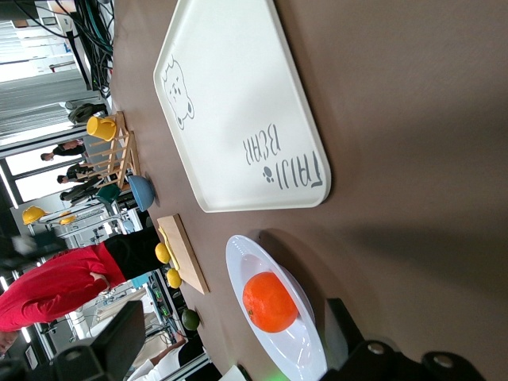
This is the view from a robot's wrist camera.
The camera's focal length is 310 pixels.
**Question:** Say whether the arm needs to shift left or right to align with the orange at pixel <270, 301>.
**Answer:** right

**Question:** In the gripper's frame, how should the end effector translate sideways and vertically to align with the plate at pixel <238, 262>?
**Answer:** left by 1.2 centimetres; down by 7.8 centimetres

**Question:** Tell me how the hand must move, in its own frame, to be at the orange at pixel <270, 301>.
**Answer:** right by 3.0 centimetres; down by 9.3 centimetres; forward by 19.1 centimetres

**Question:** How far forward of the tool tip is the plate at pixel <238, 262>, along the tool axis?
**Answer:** approximately 28.4 centimetres

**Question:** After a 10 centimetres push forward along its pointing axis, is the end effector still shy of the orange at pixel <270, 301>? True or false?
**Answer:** true

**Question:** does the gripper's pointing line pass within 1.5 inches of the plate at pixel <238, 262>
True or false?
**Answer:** false

